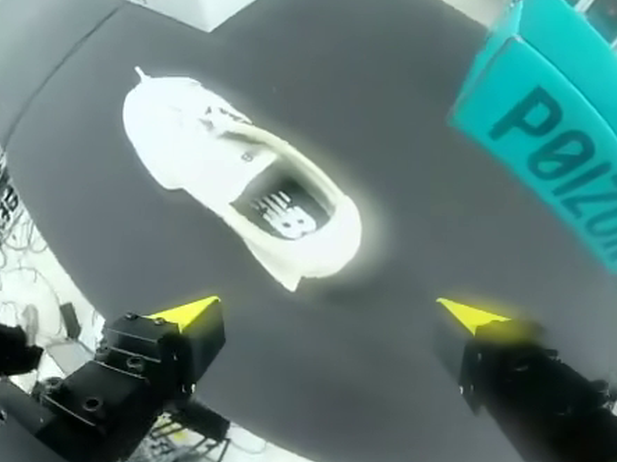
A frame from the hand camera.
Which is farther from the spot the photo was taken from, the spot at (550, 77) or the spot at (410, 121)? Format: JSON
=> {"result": "spot at (410, 121)"}
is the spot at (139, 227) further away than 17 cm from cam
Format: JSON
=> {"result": true}
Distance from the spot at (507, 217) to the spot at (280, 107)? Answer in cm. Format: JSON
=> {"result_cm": 30.2}
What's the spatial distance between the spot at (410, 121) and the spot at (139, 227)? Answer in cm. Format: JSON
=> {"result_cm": 32.8}
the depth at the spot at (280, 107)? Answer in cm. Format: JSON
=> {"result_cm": 31.0}
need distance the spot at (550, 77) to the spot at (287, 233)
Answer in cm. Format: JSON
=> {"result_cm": 28.5}
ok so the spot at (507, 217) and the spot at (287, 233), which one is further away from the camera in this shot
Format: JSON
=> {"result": "spot at (507, 217)"}
